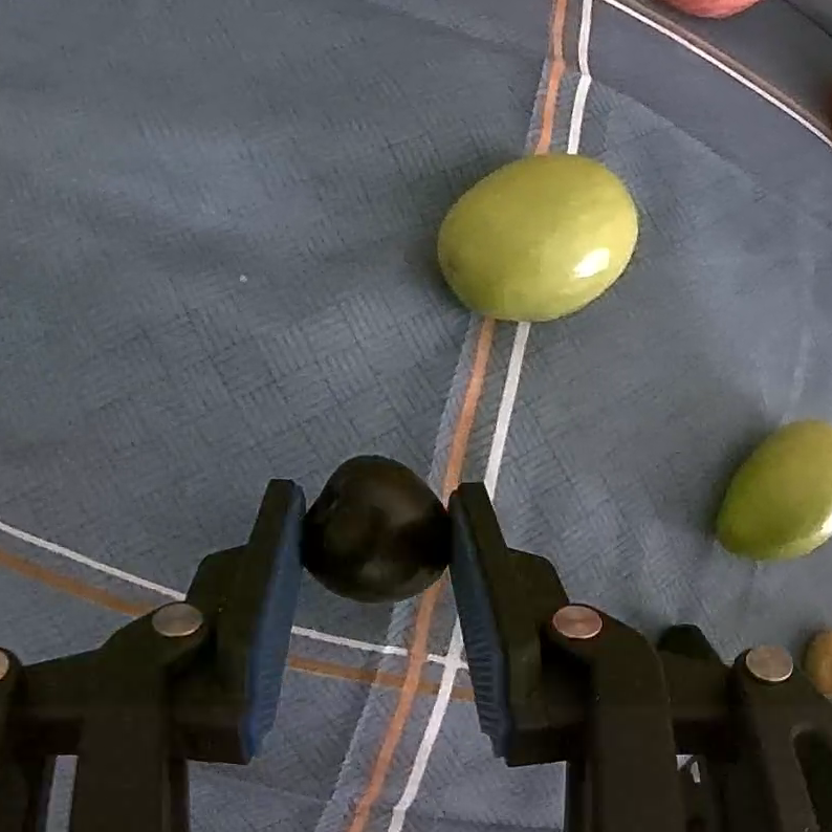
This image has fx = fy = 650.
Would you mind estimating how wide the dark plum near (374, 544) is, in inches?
I'd put it at 1.1 inches.

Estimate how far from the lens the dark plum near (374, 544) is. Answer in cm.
Approximately 10.9 centimetres.

